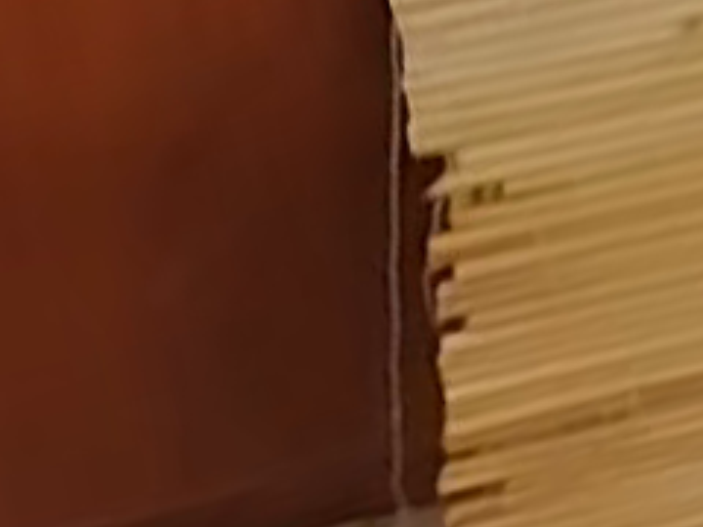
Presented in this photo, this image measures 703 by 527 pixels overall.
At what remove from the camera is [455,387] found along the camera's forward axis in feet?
2.004

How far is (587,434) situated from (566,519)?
0.035m

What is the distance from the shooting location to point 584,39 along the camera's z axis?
56.9cm

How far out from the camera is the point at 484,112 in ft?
1.881

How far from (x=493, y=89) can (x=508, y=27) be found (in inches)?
0.80

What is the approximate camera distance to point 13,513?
0.773 meters

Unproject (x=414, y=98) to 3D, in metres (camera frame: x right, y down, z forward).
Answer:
(0.020, -0.052, 0.566)

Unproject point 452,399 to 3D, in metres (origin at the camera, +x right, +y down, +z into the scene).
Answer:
(0.034, 0.047, 0.613)

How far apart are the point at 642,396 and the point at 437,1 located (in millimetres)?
165

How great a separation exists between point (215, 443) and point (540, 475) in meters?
0.178

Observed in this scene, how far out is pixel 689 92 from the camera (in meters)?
0.584

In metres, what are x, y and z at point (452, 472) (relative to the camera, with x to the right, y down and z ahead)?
(0.035, 0.073, 0.627)

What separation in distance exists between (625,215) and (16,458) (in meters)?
0.290

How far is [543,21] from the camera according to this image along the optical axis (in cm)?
56.4

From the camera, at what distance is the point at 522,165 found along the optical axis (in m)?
0.584

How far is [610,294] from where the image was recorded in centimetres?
60.9

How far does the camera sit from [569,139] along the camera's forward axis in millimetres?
583

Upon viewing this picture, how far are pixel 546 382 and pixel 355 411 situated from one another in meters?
0.158
